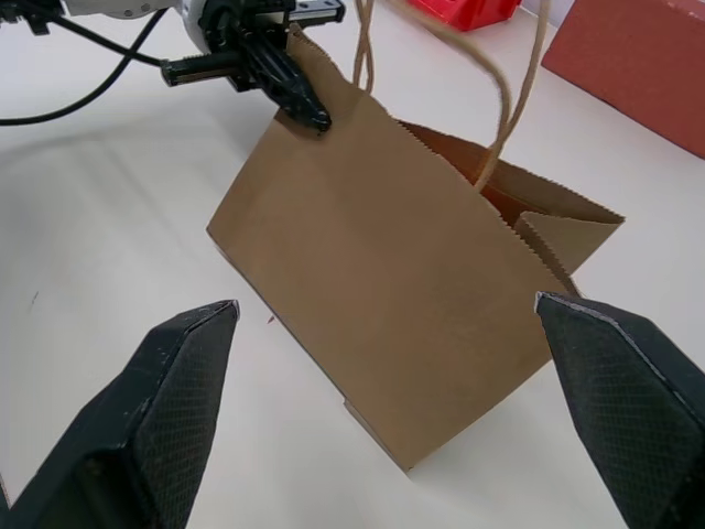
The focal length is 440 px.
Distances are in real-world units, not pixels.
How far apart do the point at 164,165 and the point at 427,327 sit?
0.244 metres

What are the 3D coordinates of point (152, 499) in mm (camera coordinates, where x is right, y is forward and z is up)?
(-27, 61, -33)

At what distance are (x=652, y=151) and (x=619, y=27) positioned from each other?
15.1 cm

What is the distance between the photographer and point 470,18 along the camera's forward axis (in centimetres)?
56.2

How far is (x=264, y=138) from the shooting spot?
0.873 feet

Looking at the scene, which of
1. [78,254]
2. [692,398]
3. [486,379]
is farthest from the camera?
[78,254]

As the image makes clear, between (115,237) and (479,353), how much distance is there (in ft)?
0.809

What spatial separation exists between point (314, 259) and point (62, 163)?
21.5 centimetres

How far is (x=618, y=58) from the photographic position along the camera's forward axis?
20.60 inches

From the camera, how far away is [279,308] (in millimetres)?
277

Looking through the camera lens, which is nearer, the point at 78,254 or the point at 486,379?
the point at 486,379

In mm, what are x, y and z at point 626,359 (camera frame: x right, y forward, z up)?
(45, 70, -15)

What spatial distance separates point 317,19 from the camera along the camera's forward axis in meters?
0.287

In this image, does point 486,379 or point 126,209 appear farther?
point 126,209

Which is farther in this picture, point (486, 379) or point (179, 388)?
point (486, 379)

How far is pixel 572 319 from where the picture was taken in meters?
0.087

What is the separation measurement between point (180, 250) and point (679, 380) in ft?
0.946

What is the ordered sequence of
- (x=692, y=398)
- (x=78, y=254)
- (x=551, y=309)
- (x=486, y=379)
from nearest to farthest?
(x=692, y=398), (x=551, y=309), (x=486, y=379), (x=78, y=254)

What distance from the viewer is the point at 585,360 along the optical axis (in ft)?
0.269

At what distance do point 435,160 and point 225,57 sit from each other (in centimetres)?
14.6

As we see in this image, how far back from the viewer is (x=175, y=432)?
0.221ft

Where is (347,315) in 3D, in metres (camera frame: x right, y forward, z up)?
(0.001, 0.245, -0.029)

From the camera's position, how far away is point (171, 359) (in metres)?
0.069
